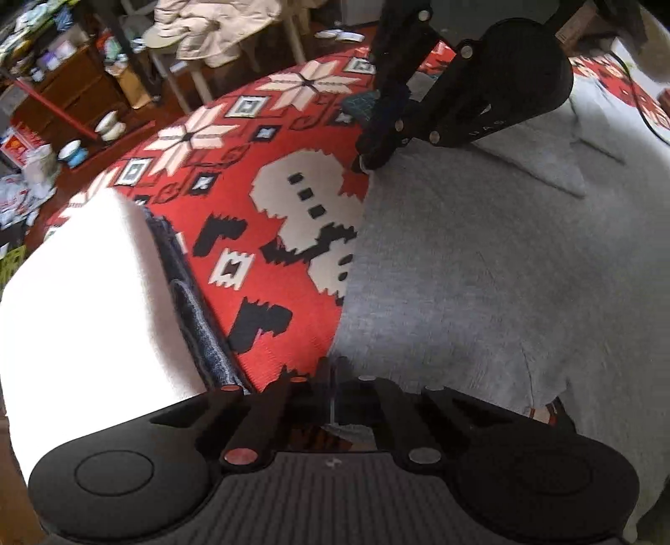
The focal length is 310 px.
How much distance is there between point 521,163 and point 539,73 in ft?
0.473

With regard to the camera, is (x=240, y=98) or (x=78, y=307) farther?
(x=240, y=98)

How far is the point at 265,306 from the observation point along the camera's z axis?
0.609ft

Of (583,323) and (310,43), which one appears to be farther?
(310,43)

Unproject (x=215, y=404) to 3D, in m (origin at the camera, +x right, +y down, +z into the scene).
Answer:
(-0.033, 0.032, 0.079)

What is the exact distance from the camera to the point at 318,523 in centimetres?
4.3

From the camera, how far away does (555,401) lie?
0.147 meters

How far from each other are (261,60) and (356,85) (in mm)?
1234

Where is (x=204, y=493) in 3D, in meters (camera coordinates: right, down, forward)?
(-0.025, 0.039, 0.047)

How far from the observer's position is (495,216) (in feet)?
0.610

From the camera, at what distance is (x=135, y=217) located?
0.149m

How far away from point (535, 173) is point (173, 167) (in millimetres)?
306

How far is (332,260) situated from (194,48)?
2.433 ft

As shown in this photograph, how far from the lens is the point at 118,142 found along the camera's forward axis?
1.040m

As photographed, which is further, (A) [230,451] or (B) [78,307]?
(B) [78,307]

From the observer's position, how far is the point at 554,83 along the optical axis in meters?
0.070

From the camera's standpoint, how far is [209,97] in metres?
0.695
